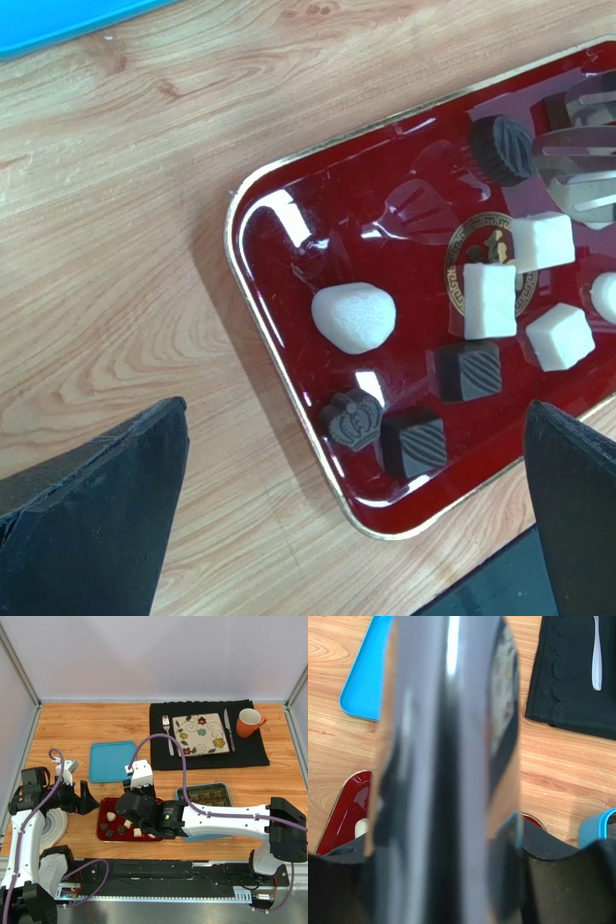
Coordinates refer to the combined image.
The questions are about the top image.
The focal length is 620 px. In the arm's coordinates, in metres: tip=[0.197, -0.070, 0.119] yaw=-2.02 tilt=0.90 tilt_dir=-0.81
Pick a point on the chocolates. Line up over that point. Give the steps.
Chocolates: pixel (490, 299)
Where the gripper would land: (244, 373)
Offset right in the picture: about 0.110 m
Offset up in the picture: about 0.032 m
Picture right, in the arm's axes = (cos(yaw), sin(yaw)) = (cos(-2.02), sin(-2.02)) = (-0.434, -0.901)
Picture up, in the arm's axes = (-sin(yaw), cos(yaw)) = (0.901, -0.434)
Move = offset right * picture right + offset up * picture up = 0.110 * (-0.434, -0.901) + 0.032 * (0.901, -0.434) = (-0.019, -0.113) m
Target = tip + move = (0.197, -0.070) + (-0.019, -0.113) = (0.178, -0.183) m
Distance to move = sqrt((-0.019)^2 + (-0.113)^2) = 0.115 m
Lined up before moving (within 0.02 m)? 0.115 >= 0.02, so no
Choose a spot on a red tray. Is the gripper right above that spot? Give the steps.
Red tray: pixel (341, 222)
Where the gripper would land: (244, 373)
Offset right in the picture: about 0.041 m
Offset up in the picture: about 0.064 m
Picture right, in the arm's axes = (cos(yaw), sin(yaw)) = (cos(-2.02), sin(-2.02)) = (-0.434, -0.901)
Picture up, in the arm's axes = (-sin(yaw), cos(yaw)) = (0.901, -0.434)
Move = offset right * picture right + offset up * picture up = 0.041 * (-0.434, -0.901) + 0.064 * (0.901, -0.434) = (0.040, -0.065) m
Target = tip + move = (0.197, -0.070) + (0.040, -0.065) = (0.237, -0.135) m
Distance to move = sqrt(0.040^2 + (-0.065)^2) = 0.076 m
Lined up (within 0.02 m)? 0.076 >= 0.02, so no
